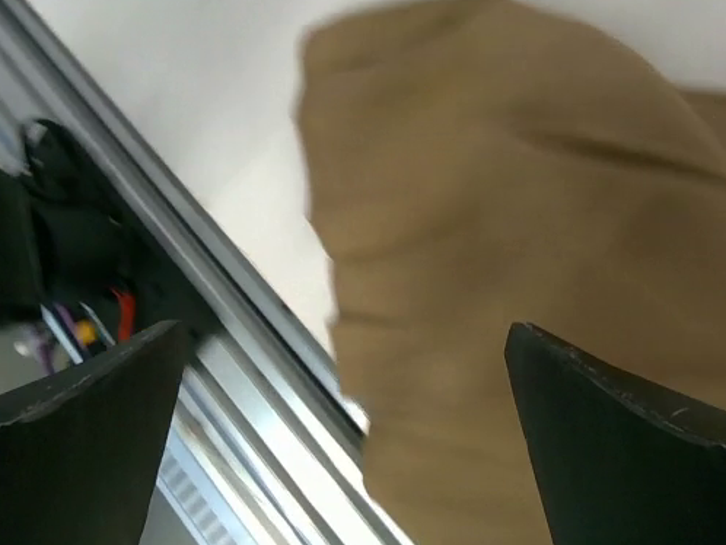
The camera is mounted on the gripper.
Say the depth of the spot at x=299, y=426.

344 mm

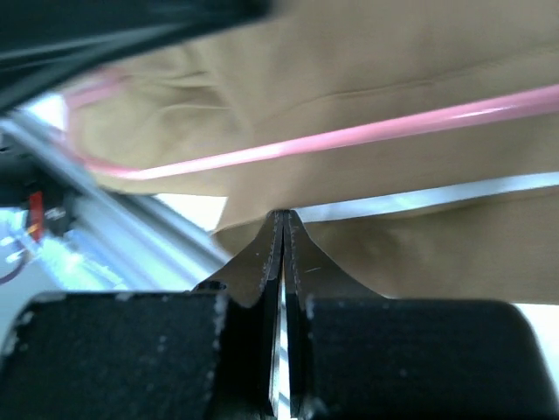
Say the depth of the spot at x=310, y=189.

166 mm

